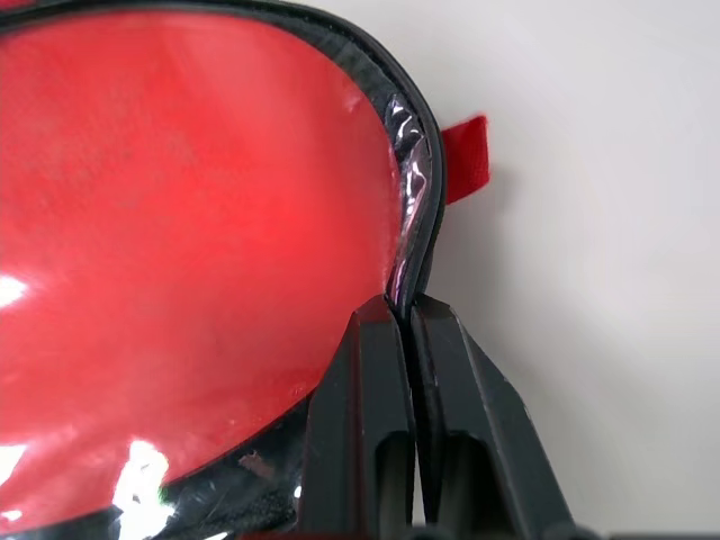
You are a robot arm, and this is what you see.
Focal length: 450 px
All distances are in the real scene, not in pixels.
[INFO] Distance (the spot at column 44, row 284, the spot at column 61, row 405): 0.038 metres
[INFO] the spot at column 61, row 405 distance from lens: 0.115 metres
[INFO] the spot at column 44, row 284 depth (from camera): 0.130 metres
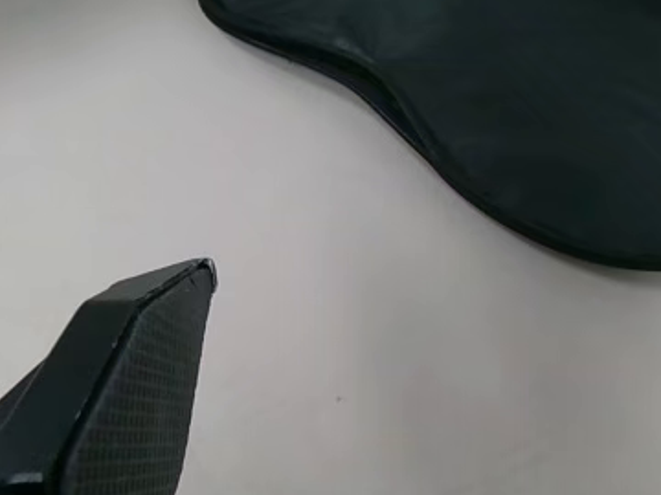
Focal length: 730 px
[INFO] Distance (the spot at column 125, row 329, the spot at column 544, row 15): 0.267 metres
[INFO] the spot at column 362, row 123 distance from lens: 0.272 metres
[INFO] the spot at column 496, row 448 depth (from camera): 0.211 metres
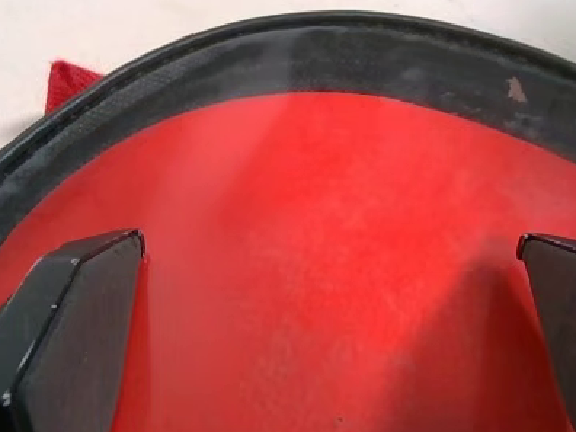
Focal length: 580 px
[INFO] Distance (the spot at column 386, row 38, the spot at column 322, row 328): 0.076 metres
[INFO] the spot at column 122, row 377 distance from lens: 0.096 metres
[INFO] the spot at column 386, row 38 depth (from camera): 0.140 metres
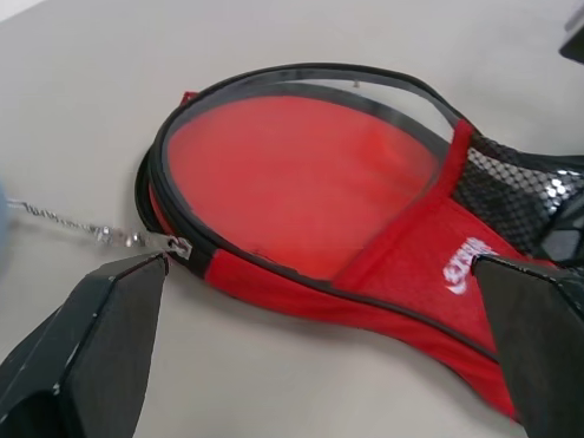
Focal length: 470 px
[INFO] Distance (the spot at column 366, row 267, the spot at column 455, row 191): 0.078 metres
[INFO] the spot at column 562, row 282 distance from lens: 0.077 metres
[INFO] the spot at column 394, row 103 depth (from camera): 0.299 metres
